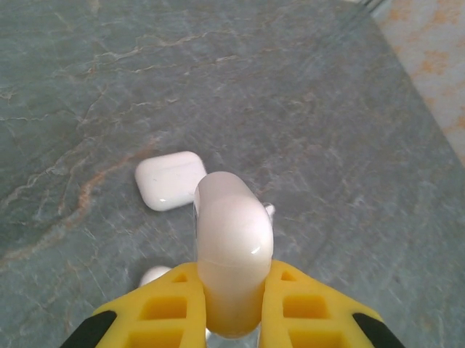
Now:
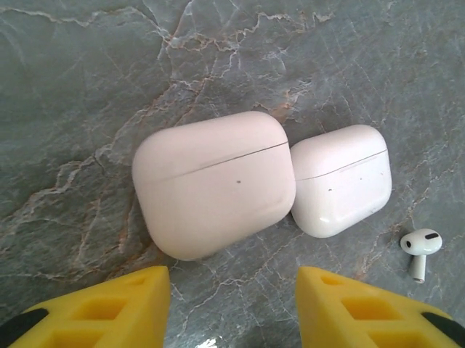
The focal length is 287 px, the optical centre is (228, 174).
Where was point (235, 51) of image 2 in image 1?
[118, 121]
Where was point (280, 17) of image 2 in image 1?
[144, 104]
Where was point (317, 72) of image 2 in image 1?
[171, 125]
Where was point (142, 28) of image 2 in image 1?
[68, 118]
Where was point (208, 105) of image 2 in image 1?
[104, 147]
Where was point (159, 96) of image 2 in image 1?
[78, 144]
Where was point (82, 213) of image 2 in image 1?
[39, 196]
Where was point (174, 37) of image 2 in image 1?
[84, 119]
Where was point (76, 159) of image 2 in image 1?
[37, 173]
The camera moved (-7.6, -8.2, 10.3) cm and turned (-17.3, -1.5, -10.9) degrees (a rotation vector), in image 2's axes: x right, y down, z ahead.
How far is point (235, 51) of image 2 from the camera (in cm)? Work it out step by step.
Same point in image 1: (118, 121)
Lens distortion: small
Without the rotation = (118, 121) rotated by (17.3, 1.5, 10.9) degrees = (136, 2)
Disparity in x = 136 − 235 = -99 px
Pixels from centre = 136 − 228 = -92 px
Depth = (focal length × move right − pixels from centre × move ahead) ÷ disparity = (287 × (-7.6) − (-92) × 10.3) ÷ (-99) = (-2181.2 − (-947.6)) ÷ (-99) = -1233.6 ÷ (-99) = 12.5 cm
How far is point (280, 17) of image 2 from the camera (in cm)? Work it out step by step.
Same point in image 1: (144, 104)
Lens distortion: small
Without the rotation = (144, 104) rotated by (17.3, 1.5, 10.9) degrees = (166, -14)
Disparity in x = 166 − 280 = -114 px
Pixels from centre = 166 − 228 = -62 px
Depth = (focal length × move right − pixels from centre × move ahead) ÷ disparity = (287 × (-7.6) − (-62) × 10.3) ÷ (-114) = (-2181.2 − (-638.6)) ÷ (-114) = -1542.6 ÷ (-114) = 13.5 cm
